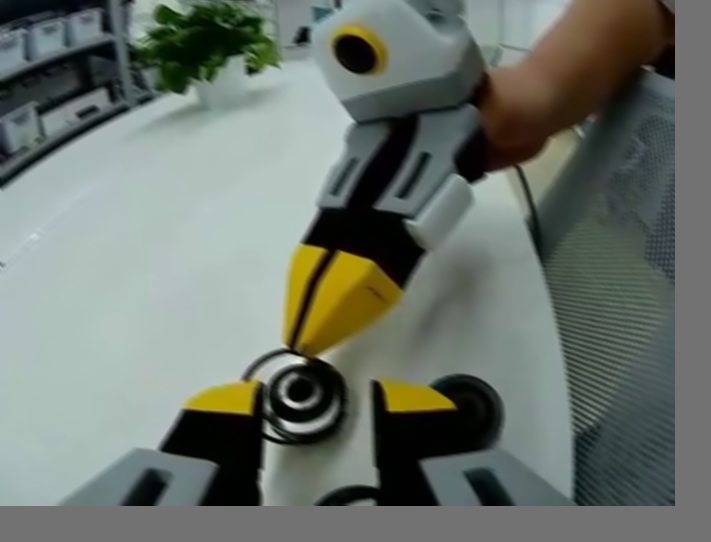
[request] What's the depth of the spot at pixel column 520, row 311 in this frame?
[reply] 18.6 cm.
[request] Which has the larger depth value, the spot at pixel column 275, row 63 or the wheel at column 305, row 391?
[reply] The spot at pixel column 275, row 63.
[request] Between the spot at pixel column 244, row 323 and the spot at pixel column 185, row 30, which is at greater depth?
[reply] The spot at pixel column 185, row 30.
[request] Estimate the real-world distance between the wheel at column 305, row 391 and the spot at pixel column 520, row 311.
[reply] 14.8 cm.
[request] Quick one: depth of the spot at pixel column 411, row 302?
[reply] 20.0 cm.
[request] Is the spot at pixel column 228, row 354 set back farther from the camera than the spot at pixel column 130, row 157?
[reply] No.
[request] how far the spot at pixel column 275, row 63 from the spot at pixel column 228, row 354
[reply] 69.0 cm.
